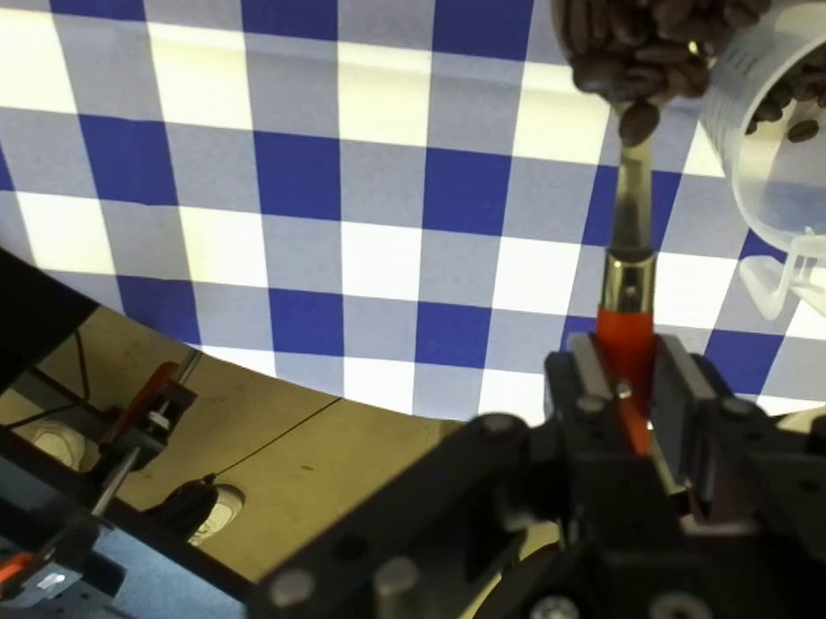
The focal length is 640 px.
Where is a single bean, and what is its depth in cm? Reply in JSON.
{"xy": [639, 125], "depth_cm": 14.8}
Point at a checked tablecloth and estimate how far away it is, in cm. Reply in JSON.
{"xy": [208, 122], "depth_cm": 29.5}
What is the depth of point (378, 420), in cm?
152.4
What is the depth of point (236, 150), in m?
0.302
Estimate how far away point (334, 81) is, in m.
0.284
